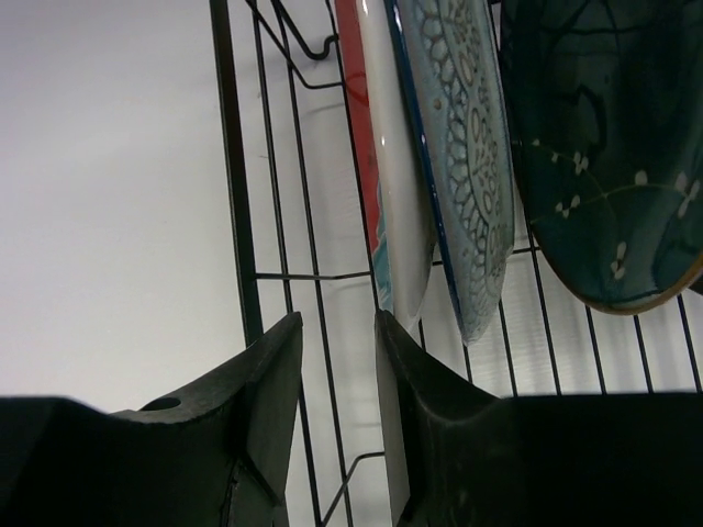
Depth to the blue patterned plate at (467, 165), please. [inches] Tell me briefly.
About 4.2 inches.
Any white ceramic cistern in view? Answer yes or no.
no
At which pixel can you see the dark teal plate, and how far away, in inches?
(604, 144), 7.7 inches
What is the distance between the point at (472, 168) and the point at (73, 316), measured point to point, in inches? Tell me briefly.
About 13.3 inches, straight-line.
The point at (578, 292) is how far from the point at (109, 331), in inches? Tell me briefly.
Looks like 12.6 inches.
